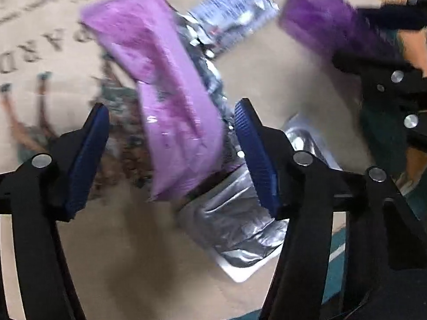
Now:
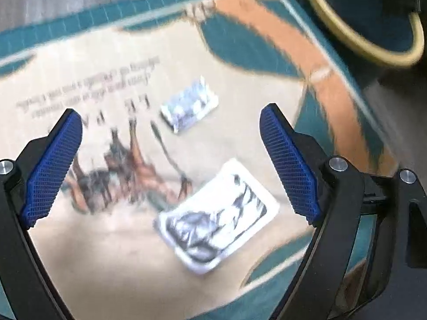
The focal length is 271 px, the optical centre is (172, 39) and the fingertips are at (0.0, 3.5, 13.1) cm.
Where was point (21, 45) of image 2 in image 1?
out of view
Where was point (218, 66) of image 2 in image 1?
out of view
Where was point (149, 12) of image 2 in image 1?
out of view
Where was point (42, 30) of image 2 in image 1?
out of view
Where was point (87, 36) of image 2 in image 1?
out of view
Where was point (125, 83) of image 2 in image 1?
out of view
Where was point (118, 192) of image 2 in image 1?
[116, 168]
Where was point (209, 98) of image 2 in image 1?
[267, 2]
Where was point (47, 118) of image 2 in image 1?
out of view
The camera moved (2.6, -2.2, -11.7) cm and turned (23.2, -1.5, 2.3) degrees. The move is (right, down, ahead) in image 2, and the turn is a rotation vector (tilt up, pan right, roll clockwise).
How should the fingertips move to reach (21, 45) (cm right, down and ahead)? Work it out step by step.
Same point in image 1: out of view, so can't triangulate
Estimated depth ≈ 29.2 cm
Right of the camera ≈ -18.3 cm
Down from the camera ≈ 0.8 cm
Offset = (right, down, depth) - fingertips = (-18.3, 0.8, 29.2) - (0.0, 3.5, 13.1) = (-18.3, -2.7, 16.1) cm
If I closed now, would that point be between the fingertips? no
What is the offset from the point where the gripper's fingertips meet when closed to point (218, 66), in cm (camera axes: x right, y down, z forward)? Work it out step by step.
Same point in image 1: out of view, so can't triangulate
Estimated depth ≈ 30.2 cm
Right of the camera = (x - centre x) * depth / focal length = (218 - 172) * 30.2 / 271 = 5.1 cm
Down from the camera = (y - centre y) * depth / focal length = (66 - 39) * 30.2 / 271 = 3.0 cm
Offset = (right, down, depth) - fingertips = (5.1, 3.0, 30.2) - (0.0, 3.5, 13.1) = (5.1, -0.5, 17.1) cm
If I closed now, would that point be between the fingertips? no
